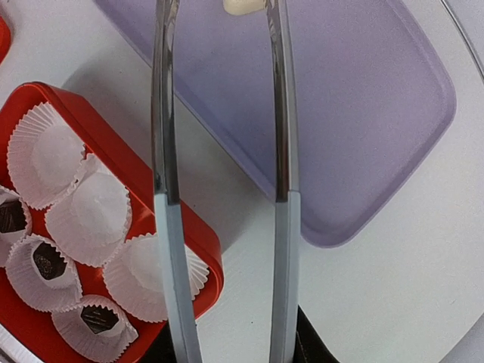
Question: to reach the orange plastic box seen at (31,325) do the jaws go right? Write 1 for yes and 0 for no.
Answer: 0

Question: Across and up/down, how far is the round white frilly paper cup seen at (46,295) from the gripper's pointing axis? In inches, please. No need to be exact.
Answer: 7 in to the left / 3 in down

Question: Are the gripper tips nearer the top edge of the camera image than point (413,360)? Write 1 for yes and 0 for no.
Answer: 1

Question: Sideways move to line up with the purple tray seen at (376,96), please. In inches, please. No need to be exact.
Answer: 5 in to the right

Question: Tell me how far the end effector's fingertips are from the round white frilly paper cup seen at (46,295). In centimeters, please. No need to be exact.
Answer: 19 cm

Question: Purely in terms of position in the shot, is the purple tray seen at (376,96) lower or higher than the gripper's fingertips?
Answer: higher

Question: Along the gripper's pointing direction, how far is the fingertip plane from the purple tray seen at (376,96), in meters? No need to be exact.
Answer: 0.14 m

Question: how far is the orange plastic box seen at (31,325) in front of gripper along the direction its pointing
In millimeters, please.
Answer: 25 mm

